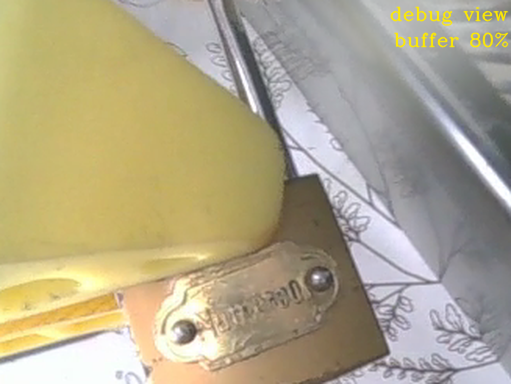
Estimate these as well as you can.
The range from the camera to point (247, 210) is 3 inches.
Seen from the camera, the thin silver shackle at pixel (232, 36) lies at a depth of 4 inches.
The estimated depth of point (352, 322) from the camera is 3 inches.
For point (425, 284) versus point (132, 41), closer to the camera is point (132, 41).
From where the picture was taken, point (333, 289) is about 3 inches away.
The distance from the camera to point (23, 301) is 3 inches.
